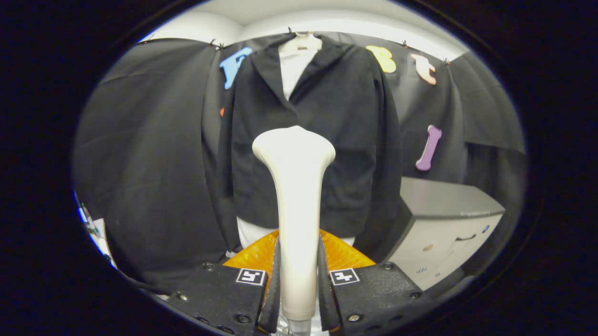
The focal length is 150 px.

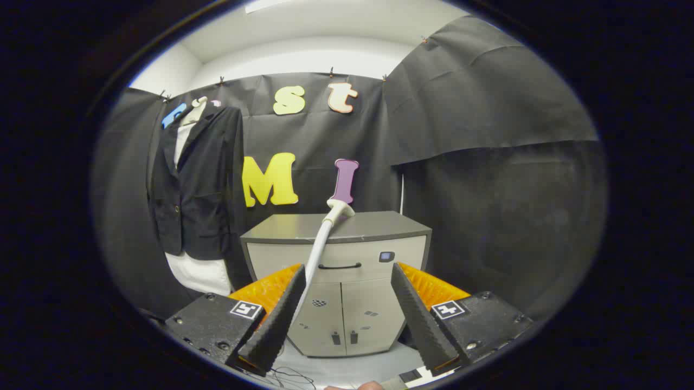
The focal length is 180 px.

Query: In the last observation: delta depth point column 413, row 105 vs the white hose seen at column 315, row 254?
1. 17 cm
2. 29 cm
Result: 2
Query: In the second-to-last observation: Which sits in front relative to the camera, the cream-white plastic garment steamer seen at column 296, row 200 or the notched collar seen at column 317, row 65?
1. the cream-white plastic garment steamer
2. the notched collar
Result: 1
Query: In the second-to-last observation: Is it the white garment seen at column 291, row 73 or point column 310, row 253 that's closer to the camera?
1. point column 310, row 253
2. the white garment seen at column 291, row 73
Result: 1
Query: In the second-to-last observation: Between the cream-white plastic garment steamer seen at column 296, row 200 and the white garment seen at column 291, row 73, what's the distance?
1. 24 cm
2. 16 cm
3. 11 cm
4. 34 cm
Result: 4
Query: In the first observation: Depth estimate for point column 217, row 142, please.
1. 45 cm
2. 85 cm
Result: 2
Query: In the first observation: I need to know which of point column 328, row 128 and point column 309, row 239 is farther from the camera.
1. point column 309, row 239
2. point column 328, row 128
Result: 2
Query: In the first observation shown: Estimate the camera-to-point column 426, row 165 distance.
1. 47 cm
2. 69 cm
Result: 2
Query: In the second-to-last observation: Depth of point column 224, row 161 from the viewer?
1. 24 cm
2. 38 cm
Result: 2
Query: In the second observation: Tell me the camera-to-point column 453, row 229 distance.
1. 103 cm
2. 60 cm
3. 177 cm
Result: 2
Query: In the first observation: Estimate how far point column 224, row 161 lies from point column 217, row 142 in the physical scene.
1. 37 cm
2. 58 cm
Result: 2
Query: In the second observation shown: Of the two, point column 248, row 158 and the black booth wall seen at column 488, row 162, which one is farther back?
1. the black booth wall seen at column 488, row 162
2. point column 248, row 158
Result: 2
